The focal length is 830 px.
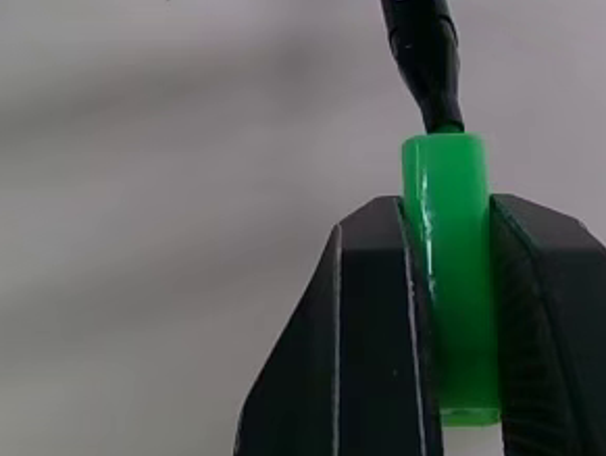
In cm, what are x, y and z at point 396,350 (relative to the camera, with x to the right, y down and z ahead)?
(0.8, 1.0, 6.9)

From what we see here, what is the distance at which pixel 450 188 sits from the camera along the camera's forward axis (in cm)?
9.6

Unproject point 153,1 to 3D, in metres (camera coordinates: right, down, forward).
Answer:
(-0.039, -0.059, 0.212)

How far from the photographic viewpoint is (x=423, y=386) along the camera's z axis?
0.216ft

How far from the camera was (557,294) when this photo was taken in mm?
72

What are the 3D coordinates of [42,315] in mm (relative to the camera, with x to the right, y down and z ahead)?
(-56, 19, 180)

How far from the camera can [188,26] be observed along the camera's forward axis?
21.1 cm

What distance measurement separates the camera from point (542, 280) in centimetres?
7.3

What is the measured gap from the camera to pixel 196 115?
20.6 centimetres

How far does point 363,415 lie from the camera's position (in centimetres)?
6.4

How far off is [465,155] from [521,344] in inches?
1.13

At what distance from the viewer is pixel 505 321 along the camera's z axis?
0.09 meters

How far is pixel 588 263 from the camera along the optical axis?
0.247 feet
